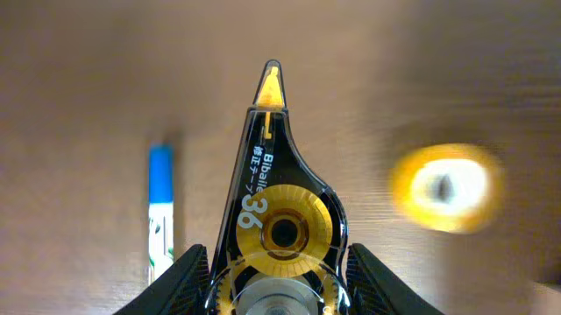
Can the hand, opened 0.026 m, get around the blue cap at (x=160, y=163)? yes
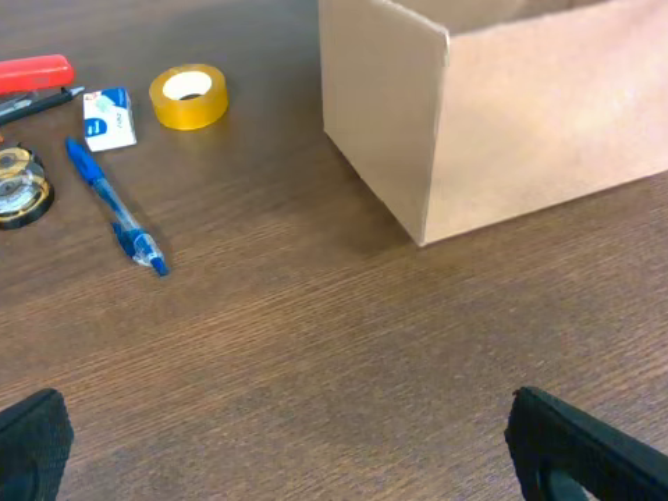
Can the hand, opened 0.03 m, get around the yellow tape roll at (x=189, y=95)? no
